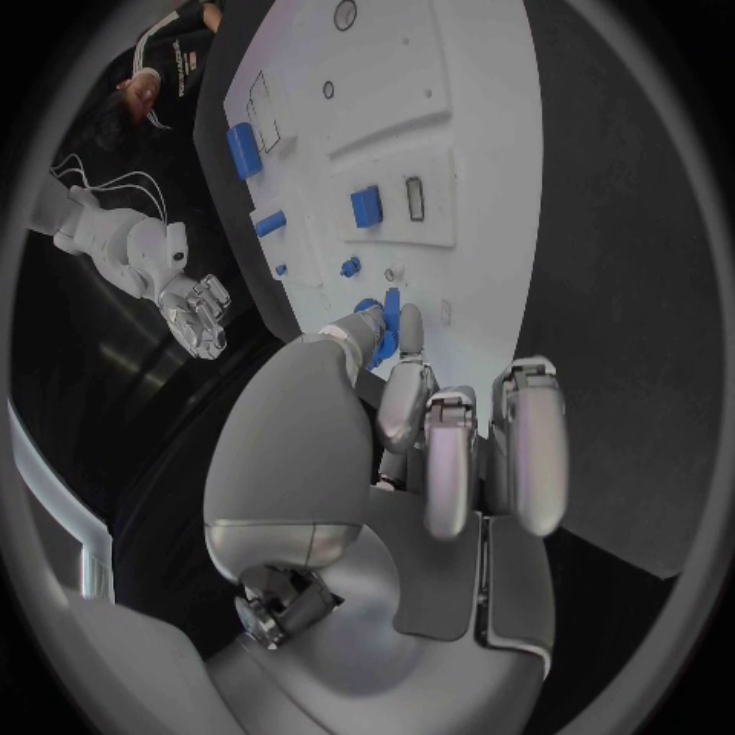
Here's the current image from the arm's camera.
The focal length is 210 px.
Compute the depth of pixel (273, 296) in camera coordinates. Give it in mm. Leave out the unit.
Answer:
445
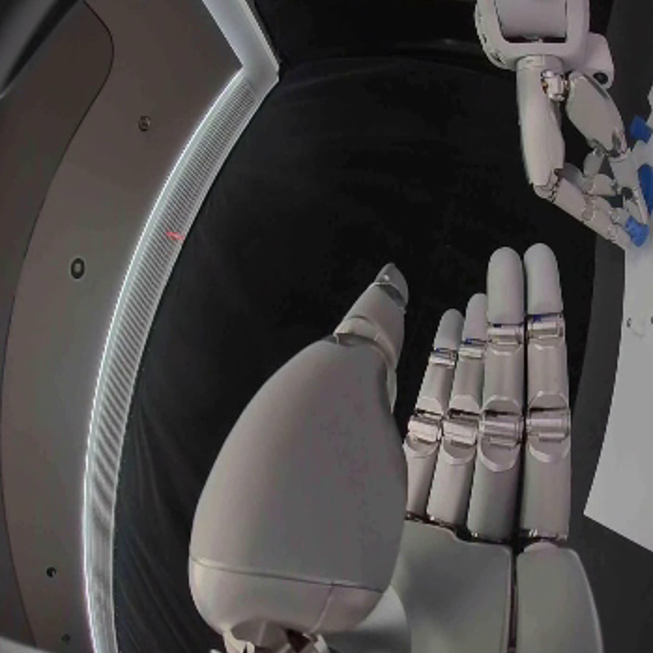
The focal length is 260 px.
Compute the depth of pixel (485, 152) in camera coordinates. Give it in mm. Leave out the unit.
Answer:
633
